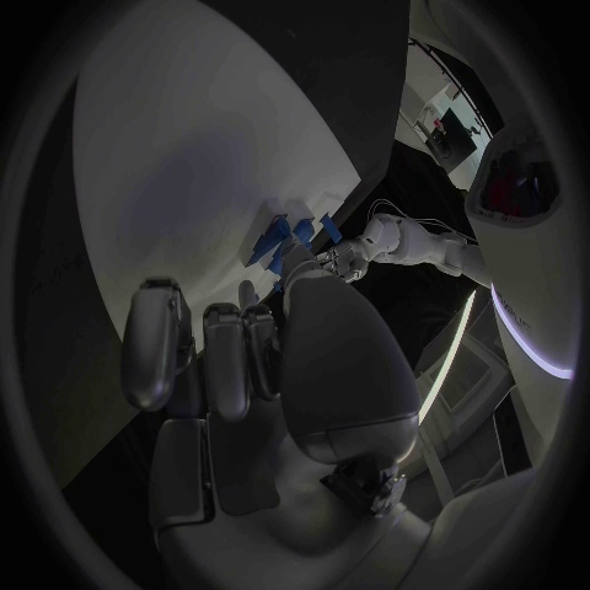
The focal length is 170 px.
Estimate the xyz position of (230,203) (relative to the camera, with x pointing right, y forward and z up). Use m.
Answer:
(-0.036, 0.089, 0.044)

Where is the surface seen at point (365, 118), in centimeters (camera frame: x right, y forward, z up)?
(7.1, 11.4, 13.5)

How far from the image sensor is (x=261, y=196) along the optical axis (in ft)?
0.353

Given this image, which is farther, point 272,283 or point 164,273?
point 272,283

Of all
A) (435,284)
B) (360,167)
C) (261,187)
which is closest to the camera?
(261,187)

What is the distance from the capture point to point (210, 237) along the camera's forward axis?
98 mm

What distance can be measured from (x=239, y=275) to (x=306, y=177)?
11.5 centimetres

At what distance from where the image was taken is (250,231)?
13.1 centimetres

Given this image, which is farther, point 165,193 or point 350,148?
point 350,148

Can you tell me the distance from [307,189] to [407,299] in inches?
45.25

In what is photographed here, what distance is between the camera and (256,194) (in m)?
0.102

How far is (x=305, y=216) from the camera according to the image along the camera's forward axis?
154mm

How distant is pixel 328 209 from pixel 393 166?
118.6 centimetres

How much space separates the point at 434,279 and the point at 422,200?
472 millimetres

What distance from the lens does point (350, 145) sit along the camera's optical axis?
0.140 metres

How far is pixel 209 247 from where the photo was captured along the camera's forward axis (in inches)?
4.12

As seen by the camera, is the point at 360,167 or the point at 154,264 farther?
the point at 360,167

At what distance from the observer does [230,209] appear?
93 mm

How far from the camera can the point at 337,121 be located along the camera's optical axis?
95mm

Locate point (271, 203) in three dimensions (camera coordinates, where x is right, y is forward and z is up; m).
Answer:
(-0.016, 0.122, 0.057)

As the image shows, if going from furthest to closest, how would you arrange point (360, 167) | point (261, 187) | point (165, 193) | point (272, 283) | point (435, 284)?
point (435, 284)
point (272, 283)
point (360, 167)
point (261, 187)
point (165, 193)

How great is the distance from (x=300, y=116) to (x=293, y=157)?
0.028 meters

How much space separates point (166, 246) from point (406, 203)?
1329 millimetres
